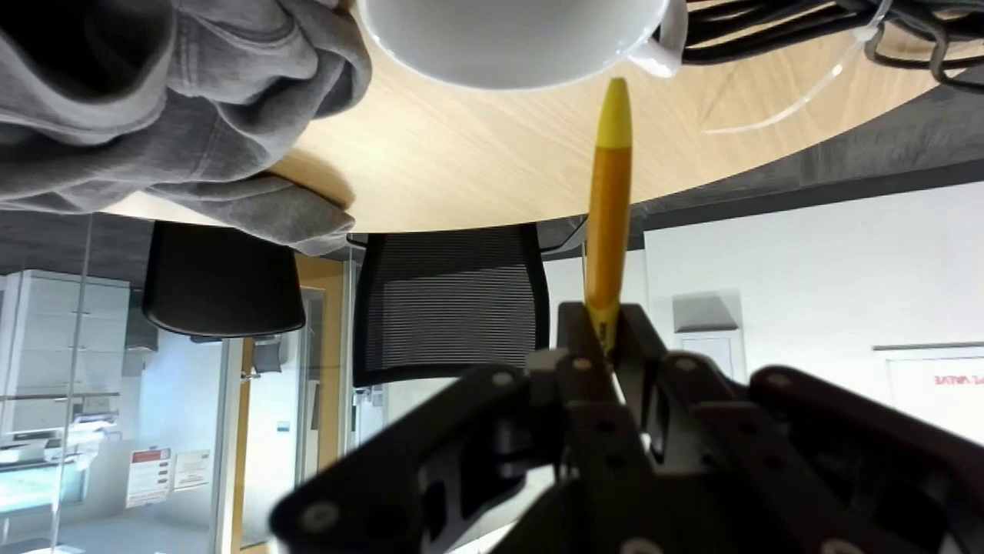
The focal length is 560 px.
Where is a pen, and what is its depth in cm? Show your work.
Pixel: (610, 205)
Edge pixels: (588, 215), (629, 219)
Size in pixels = √((629 - 588)² + (219 - 215)²) = 41 px
True size ≈ 1.1 cm
Depth = focal length · true size / size in pixels = 560 · 1.1 / 41 = 15.0 cm
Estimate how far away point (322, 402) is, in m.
4.44
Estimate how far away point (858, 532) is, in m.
0.07
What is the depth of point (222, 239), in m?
1.53
